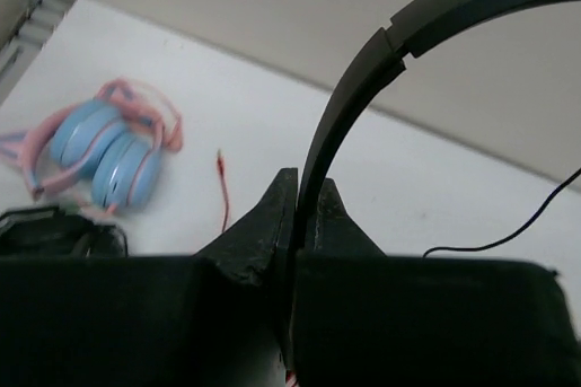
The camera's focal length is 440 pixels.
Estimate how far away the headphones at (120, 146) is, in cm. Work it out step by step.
True size: about 19.7 cm
Endpoints: (29, 189), (181, 118)
Apparent size = sqrt((181 - 29)^2 + (189 - 118)^2) = 168 px
Depth = focal length * true size / apparent size = 440 * 19.7 / 168 = 51.6 cm
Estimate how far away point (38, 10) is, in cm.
61.5
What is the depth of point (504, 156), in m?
0.74
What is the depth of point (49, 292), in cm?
3.2
